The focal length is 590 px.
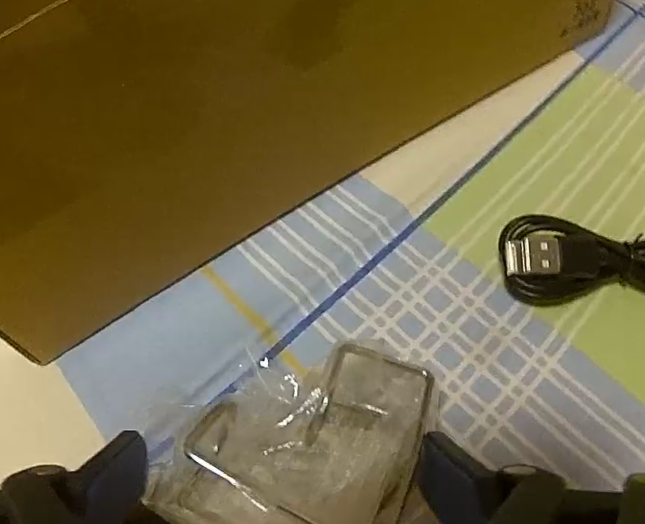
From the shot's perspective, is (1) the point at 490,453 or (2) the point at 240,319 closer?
(1) the point at 490,453

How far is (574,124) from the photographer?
0.825ft

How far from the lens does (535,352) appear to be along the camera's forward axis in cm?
19.6

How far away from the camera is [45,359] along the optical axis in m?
0.206

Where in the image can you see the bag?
(300, 469)

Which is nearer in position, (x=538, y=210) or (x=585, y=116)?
(x=538, y=210)

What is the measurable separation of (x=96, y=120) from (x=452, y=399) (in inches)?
5.59

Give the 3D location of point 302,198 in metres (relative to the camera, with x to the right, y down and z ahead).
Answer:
(-0.008, -0.025, 0.233)

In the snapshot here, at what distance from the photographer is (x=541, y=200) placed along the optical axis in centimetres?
23.0

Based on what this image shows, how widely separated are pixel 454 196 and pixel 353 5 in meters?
0.094

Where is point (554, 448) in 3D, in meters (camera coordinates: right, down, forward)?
(0.078, 0.061, 0.177)

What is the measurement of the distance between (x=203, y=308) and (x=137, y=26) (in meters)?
0.114

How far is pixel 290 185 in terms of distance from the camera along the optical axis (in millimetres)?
222

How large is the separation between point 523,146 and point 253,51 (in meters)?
0.138

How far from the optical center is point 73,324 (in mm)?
202

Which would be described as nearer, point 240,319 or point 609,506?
point 609,506

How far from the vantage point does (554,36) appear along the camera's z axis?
257 millimetres

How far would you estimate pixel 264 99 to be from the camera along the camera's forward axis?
180 millimetres
